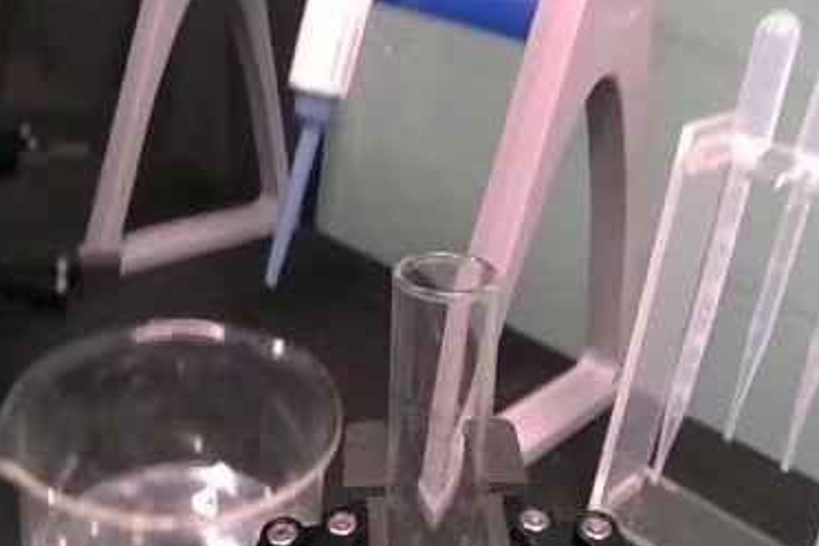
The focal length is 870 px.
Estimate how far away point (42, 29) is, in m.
0.841
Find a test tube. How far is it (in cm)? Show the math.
Location: (445, 296)
Edge pixels: (389, 437), (486, 441)
Apparent size = √((486 − 389)² + (441 − 437)²) = 97 px
True size ≈ 1.6 cm
Depth = focal length × true size ÷ apparent size = 870 × 1.6 ÷ 97 = 14.4 cm
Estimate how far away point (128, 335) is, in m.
0.282
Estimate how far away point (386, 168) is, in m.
1.013
